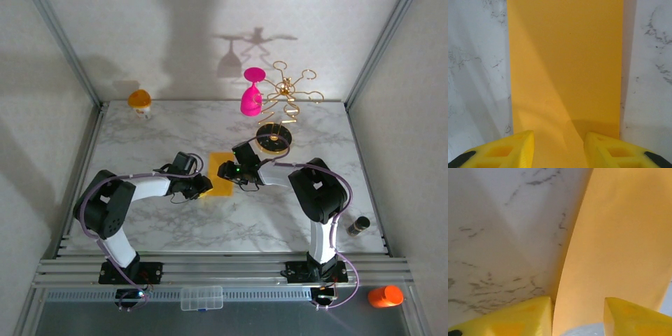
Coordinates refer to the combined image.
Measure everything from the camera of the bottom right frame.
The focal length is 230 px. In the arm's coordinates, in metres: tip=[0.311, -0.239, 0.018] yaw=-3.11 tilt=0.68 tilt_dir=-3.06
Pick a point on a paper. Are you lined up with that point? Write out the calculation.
Paper: pixel (642, 214)
Spot straight below the gripper: (567, 298)
Error right in the picture ≈ 0.043 m
Error up in the picture ≈ 0.030 m
Picture right, in the arm's axes = (cos(yaw), sin(yaw)) = (cos(-3.11), sin(-3.11)) = (-1.000, -0.032)
Picture up, in the arm's axes = (-sin(yaw), cos(yaw)) = (0.032, -1.000)
Move = error right * picture right + error up * picture up = 0.043 * (-1.000, -0.032) + 0.030 * (0.032, -1.000) = (-0.042, -0.031) m
New position = tip + move = (0.311, -0.239) + (-0.042, -0.031) = (0.269, -0.270) m
Distance to move = sqrt((-0.042)^2 + (-0.031)^2) = 0.052 m
Lined up (within 0.02 m)? 0.052 >= 0.02, so no
